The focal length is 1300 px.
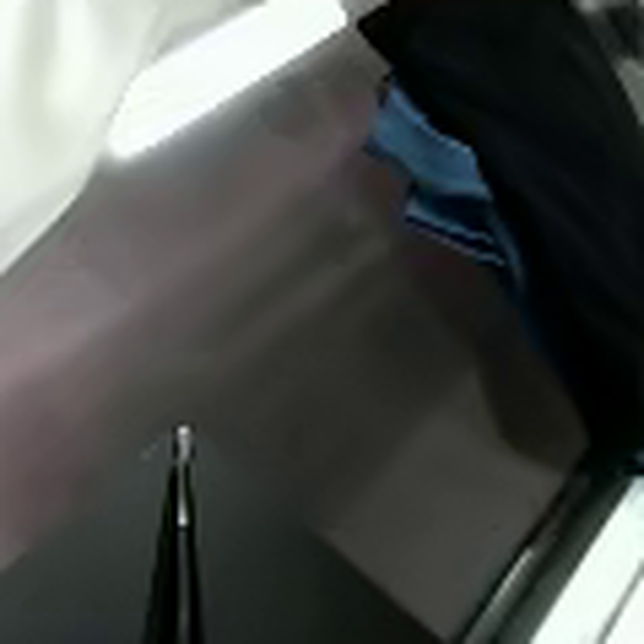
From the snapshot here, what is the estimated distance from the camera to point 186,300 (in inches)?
26.38

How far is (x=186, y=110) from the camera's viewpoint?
2.362 ft

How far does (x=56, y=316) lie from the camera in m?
0.61

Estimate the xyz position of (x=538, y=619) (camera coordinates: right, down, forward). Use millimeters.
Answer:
(123, 171, 770)

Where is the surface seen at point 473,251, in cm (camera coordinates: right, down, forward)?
(9.6, -4.5, 84.8)

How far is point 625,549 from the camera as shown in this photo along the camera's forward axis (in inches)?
33.46

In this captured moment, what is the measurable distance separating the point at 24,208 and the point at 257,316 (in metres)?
0.15

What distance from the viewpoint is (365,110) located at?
828mm

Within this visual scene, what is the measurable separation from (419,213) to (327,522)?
23.0 cm

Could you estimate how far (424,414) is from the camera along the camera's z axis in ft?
2.51

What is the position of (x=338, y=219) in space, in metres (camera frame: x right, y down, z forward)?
(0.009, -0.061, 0.774)

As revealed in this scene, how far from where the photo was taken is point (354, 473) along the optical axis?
2.330ft

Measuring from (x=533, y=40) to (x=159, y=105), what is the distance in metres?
0.32

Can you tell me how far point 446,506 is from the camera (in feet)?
2.46

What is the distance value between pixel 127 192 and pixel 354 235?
163mm

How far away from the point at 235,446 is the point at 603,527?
0.29 meters

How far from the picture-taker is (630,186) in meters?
0.91

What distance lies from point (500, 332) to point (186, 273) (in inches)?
9.78
